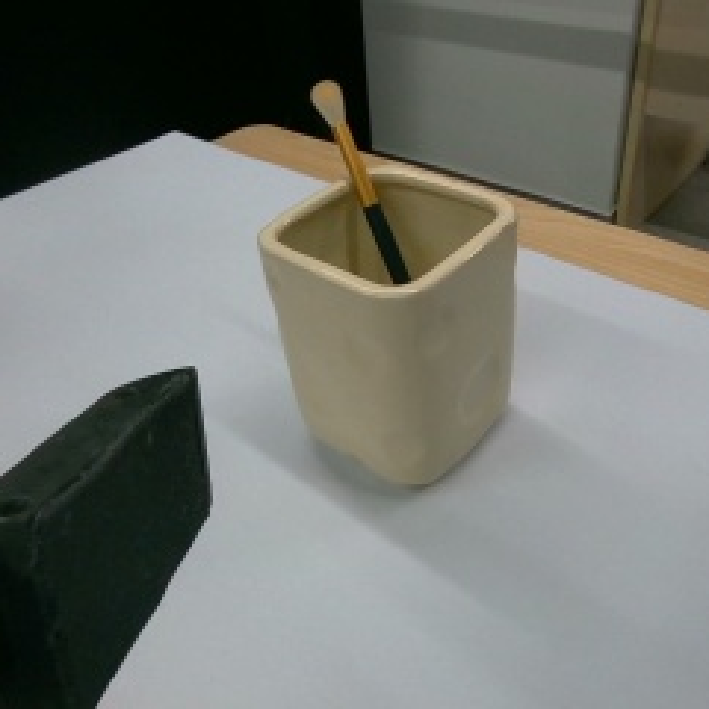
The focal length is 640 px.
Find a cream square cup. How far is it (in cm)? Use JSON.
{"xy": [397, 350], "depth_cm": 21.8}
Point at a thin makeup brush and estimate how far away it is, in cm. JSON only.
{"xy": [326, 96], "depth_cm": 26.4}
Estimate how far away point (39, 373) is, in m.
0.352
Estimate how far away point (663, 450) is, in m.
0.288
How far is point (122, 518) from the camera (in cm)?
7.1
